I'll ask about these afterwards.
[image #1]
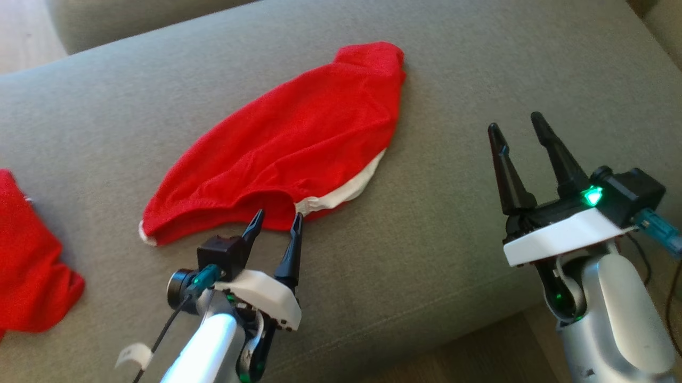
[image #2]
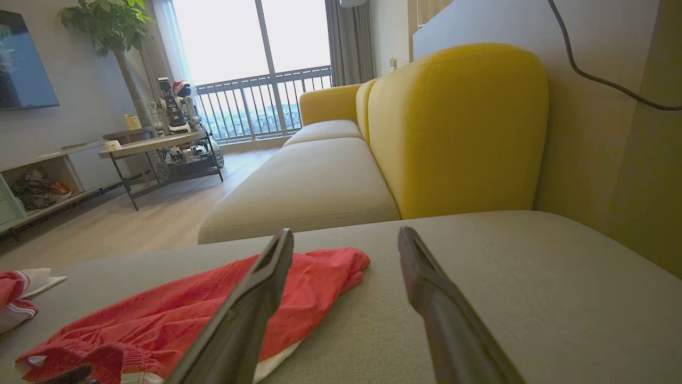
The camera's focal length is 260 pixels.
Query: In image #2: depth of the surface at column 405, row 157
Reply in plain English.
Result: The range from the camera to the surface at column 405, row 157 is 60.7 centimeters.
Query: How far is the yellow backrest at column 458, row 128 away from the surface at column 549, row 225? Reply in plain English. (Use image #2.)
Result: The surface at column 549, row 225 lies at a distance from the yellow backrest at column 458, row 128 of about 23.5 centimeters.
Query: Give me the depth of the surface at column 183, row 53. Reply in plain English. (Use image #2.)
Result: The distance from the camera to the surface at column 183, row 53 comes out to 309.5 centimeters.
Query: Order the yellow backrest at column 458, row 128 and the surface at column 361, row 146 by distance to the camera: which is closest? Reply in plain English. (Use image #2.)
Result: Of the surface at column 361, row 146 and the yellow backrest at column 458, row 128, the one nearer the lens is the yellow backrest at column 458, row 128.
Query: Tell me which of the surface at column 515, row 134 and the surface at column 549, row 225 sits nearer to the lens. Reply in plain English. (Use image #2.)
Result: From the camera's viewpoint, the closer of the surface at column 515, row 134 and the surface at column 549, row 225 is the surface at column 549, row 225.
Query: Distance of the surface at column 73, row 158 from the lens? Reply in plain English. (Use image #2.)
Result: The surface at column 73, row 158 sits 191.7 centimeters from the camera.
